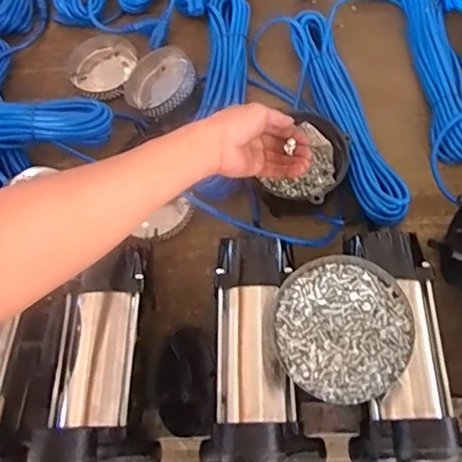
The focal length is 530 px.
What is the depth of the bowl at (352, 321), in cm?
53.0
